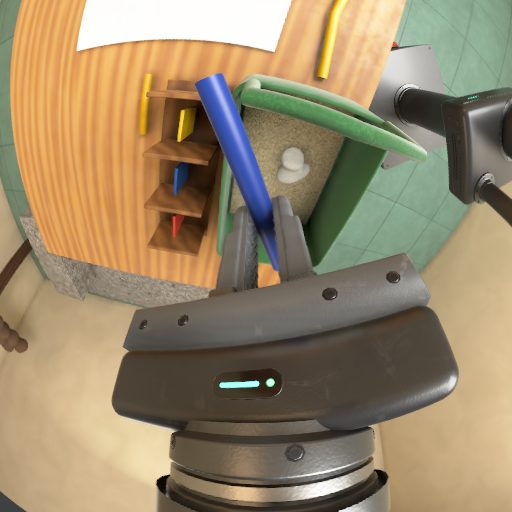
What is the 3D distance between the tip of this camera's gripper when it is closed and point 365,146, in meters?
0.232

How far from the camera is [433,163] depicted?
1.018 m

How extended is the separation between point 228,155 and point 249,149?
12mm

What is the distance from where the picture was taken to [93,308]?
6.185 feet

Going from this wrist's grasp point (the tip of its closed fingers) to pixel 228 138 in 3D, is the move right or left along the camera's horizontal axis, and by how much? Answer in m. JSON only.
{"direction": "left", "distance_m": 0.020}

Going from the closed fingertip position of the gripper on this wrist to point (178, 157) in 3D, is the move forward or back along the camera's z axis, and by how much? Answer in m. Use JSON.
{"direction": "forward", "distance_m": 0.141}

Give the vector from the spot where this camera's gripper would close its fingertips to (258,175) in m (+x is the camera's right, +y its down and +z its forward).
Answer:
(-0.005, -0.015, -0.033)

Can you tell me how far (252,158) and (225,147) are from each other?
1.6 cm

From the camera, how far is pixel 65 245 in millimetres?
537

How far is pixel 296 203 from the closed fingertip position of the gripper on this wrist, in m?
0.308

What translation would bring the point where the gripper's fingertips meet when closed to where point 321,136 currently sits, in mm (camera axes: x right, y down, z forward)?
(105, -172, 169)

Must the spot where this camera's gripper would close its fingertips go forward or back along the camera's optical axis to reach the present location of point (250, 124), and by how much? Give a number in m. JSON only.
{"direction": "forward", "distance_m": 0.159}

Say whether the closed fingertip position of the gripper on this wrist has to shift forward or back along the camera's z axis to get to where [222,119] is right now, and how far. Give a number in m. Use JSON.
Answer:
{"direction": "back", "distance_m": 0.057}

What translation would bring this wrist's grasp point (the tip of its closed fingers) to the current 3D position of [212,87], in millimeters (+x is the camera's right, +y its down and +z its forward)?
(-27, -52, -68)

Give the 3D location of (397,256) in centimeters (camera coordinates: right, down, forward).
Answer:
(4.6, 0.0, 6.1)

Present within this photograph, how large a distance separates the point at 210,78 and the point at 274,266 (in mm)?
134

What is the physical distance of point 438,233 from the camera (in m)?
1.415

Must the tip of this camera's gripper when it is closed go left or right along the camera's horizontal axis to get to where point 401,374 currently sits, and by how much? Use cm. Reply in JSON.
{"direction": "right", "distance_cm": 2.7}

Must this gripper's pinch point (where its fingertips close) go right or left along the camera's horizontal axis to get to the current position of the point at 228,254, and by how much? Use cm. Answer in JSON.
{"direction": "left", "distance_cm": 2.0}

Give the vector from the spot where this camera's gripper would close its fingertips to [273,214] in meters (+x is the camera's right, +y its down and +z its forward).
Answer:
(0.004, 0.006, -0.024)
